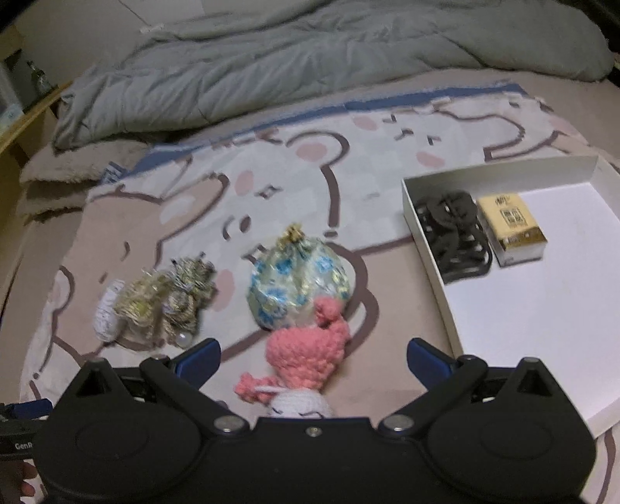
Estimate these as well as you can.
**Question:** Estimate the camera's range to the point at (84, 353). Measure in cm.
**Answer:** 28.6 cm.

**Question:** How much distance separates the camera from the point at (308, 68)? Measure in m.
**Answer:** 0.533 m.

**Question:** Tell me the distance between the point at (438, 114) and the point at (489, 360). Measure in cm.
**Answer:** 39.7 cm.

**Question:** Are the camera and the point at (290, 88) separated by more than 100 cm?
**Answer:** No.

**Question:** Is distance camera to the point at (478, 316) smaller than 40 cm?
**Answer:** Yes.

